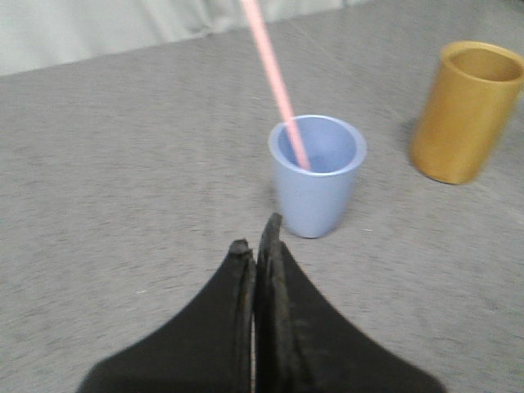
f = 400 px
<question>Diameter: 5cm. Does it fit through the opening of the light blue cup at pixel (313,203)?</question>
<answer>Yes.</answer>
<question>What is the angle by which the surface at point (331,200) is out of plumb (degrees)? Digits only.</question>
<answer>8</answer>
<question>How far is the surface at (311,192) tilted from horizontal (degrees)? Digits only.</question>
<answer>83</answer>
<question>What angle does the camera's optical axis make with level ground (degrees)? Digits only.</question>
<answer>49</answer>
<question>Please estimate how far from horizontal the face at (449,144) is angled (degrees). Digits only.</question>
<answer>90</answer>
